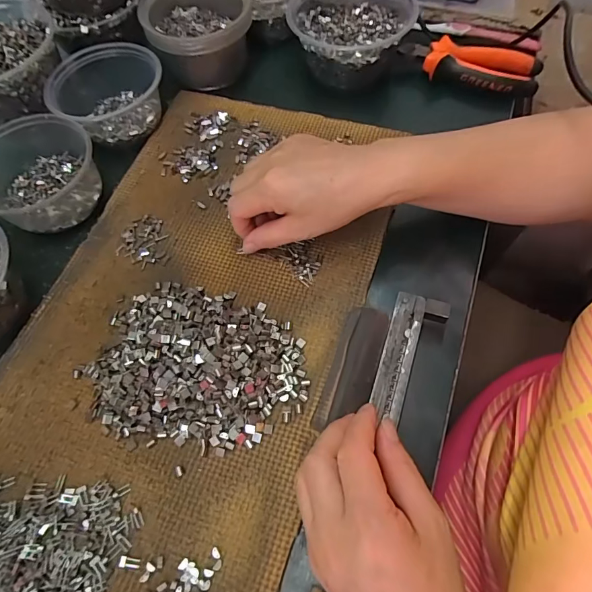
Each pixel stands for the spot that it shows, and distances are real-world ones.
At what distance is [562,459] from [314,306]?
19.1 cm

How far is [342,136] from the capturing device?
16.23 inches

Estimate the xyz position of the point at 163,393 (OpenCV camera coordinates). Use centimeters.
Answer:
(-9.5, 7.0, 28.7)

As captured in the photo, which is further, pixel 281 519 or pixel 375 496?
pixel 281 519

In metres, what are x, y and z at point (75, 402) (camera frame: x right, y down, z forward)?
(-0.168, 0.081, 0.305)

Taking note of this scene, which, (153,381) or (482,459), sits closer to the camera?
(153,381)

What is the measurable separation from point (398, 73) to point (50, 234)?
426mm

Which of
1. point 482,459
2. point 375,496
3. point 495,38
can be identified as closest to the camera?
point 375,496

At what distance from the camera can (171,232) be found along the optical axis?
1.223 feet

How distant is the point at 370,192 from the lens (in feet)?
0.969

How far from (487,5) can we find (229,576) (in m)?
0.663

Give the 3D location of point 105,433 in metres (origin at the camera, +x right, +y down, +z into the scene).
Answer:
(-0.139, 0.100, 0.293)

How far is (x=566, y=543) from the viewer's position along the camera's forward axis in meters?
0.175

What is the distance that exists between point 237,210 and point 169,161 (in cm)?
14.4

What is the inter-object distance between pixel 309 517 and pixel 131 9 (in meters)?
0.548

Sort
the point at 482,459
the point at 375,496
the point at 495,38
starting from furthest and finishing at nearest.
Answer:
the point at 495,38 → the point at 482,459 → the point at 375,496

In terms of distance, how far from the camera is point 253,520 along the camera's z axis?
0.263 meters

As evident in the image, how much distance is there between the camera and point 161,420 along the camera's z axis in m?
0.288

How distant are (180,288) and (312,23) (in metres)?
0.346

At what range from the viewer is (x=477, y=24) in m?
0.485

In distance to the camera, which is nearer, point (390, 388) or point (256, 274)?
point (390, 388)

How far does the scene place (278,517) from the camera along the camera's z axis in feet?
0.860

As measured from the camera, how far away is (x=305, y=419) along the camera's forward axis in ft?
0.951
